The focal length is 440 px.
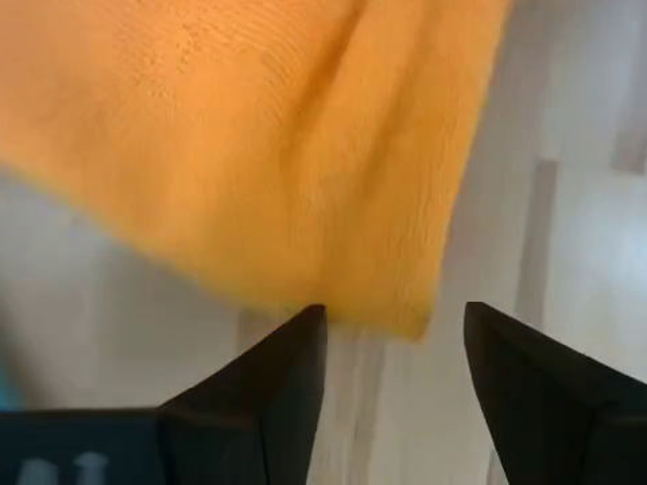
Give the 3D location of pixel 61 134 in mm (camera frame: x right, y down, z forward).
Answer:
(-63, -26, 109)

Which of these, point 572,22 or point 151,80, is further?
point 572,22

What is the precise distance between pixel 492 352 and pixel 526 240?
0.217ft

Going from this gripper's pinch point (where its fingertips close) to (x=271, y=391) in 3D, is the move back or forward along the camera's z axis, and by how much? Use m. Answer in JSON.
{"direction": "back", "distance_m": 0.045}

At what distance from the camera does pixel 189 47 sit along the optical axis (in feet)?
0.36

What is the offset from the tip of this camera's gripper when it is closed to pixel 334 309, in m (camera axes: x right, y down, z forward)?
(-0.015, -0.003, 0.002)

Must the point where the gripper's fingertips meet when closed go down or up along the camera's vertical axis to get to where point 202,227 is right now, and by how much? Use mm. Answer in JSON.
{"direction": "up", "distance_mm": 24}

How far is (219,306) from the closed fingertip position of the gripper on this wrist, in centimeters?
4.9

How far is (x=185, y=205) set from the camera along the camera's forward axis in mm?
110

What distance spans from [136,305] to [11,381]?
0.04 metres

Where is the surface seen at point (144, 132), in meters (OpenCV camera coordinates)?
(-0.044, -0.027, 0.110)

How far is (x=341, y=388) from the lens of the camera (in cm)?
13.4

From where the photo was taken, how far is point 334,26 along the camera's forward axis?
0.11 m

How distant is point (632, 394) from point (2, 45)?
14.7 centimetres

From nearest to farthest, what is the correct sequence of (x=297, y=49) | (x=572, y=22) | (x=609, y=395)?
(x=609, y=395) < (x=297, y=49) < (x=572, y=22)

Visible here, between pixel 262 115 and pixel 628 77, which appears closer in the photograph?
pixel 262 115

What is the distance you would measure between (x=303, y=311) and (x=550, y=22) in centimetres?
11.7

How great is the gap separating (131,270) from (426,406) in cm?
9.8

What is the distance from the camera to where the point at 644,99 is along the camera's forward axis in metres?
0.14

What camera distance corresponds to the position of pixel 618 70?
136 millimetres

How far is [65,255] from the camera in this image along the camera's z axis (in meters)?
0.12

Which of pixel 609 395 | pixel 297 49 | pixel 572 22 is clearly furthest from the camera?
pixel 572 22

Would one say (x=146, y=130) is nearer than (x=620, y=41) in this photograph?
Yes

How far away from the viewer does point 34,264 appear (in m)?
0.12

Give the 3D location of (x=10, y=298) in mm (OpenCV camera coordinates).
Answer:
(-80, 14, 117)

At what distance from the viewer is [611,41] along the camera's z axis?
13.5 centimetres

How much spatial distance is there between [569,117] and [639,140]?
29 millimetres
